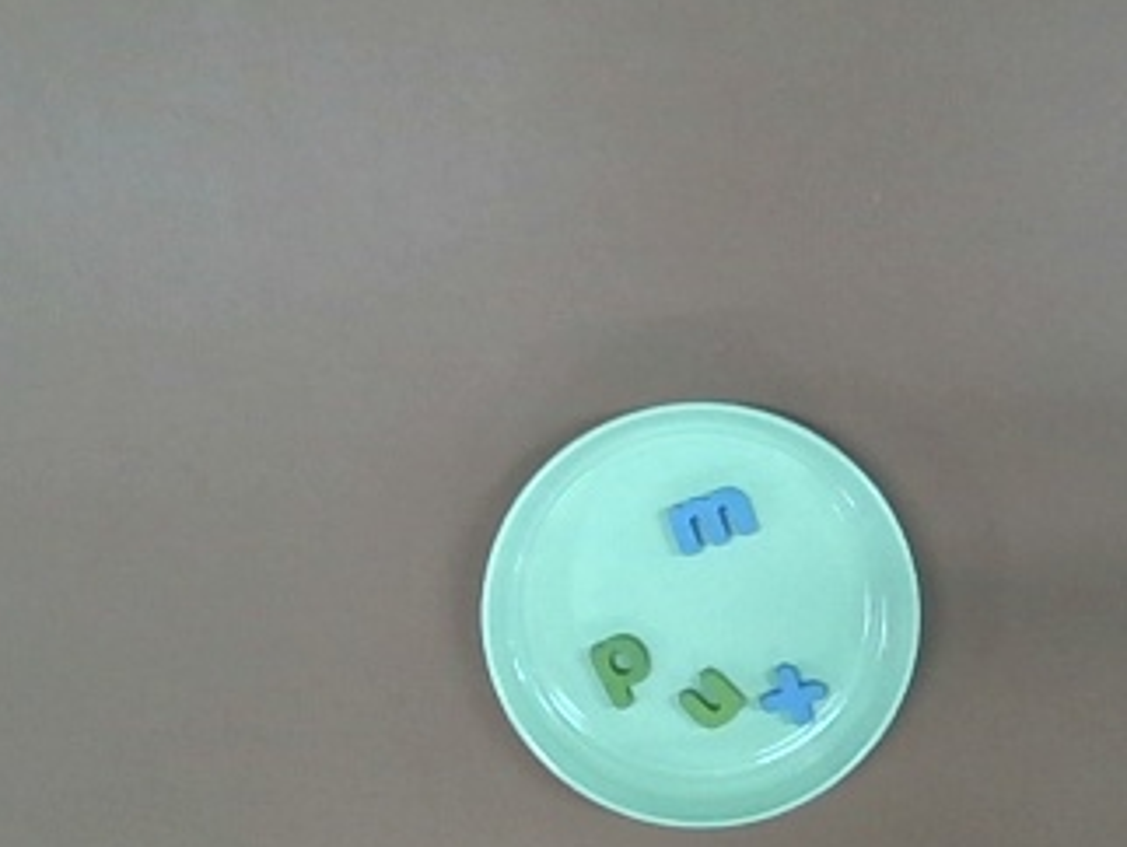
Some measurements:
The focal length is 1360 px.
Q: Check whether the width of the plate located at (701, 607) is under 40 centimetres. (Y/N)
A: Y
